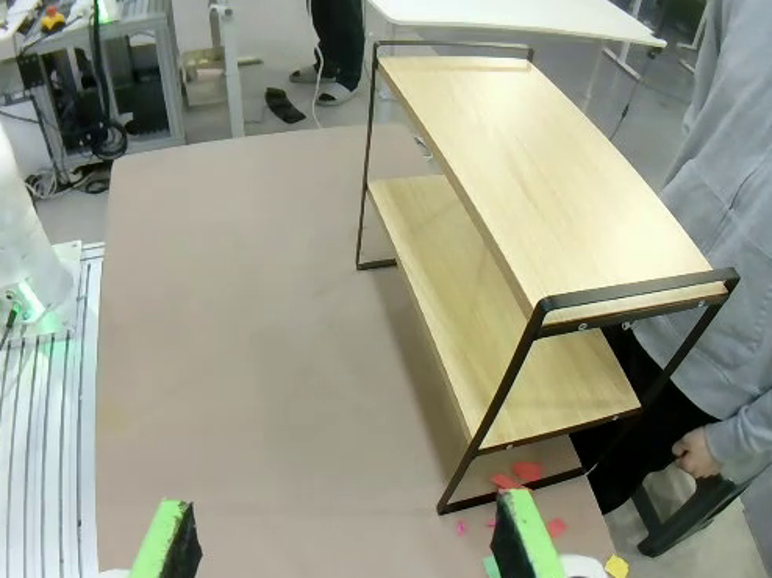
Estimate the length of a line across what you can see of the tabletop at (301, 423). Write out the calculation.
Physical size ≈ 41.7 cm
Opposite edges: (97, 456), (421, 405)
Size in the image = √((421 - 97)² + (456 - 405)²) = 328 px
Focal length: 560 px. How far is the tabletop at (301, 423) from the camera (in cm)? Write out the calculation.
Depth = focal length × physical size / size in the image = 560 × 41.7 / 328 = 71.2 cm
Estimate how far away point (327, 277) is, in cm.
84.5
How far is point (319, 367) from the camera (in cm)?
74.6
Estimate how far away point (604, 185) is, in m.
0.450
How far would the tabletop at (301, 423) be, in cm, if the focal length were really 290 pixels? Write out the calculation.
Depth = focal length × physical size / size in the image = 290 × 41.7 / 328 = 36.9 cm
